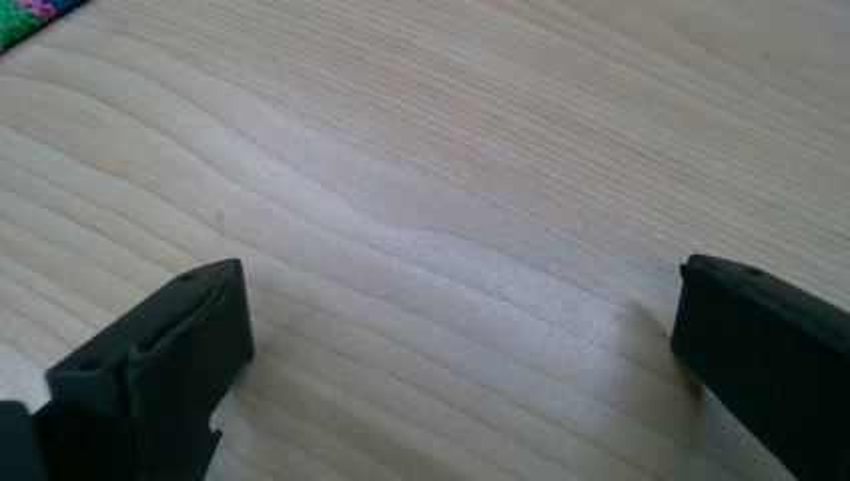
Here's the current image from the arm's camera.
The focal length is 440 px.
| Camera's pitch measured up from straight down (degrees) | 27 degrees |
